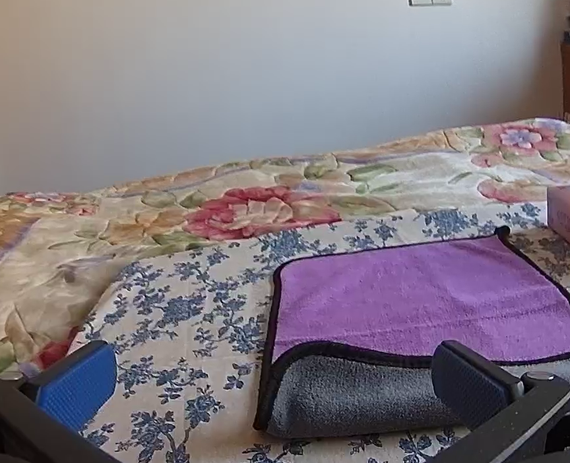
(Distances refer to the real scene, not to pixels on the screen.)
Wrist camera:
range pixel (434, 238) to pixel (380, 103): 50.5 inches
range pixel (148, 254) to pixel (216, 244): 4.1 inches
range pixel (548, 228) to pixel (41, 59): 70.6 inches
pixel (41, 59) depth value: 64.9 inches
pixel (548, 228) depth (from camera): 23.4 inches
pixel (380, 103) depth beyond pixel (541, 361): 57.4 inches
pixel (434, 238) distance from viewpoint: 24.4 inches
